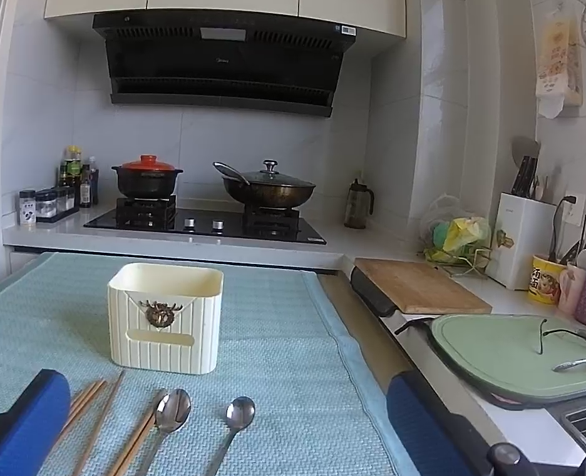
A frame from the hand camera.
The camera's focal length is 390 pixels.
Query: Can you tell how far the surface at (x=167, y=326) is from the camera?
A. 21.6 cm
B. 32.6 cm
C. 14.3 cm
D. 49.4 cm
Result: D
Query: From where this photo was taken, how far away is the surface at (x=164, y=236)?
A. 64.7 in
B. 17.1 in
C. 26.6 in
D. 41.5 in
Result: D
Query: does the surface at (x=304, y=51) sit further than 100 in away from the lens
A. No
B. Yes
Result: A
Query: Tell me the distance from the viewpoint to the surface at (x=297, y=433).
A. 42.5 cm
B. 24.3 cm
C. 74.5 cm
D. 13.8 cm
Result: A
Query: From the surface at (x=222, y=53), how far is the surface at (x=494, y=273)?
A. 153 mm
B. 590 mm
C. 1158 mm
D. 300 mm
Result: C
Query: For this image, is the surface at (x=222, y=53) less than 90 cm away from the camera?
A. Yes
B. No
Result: B
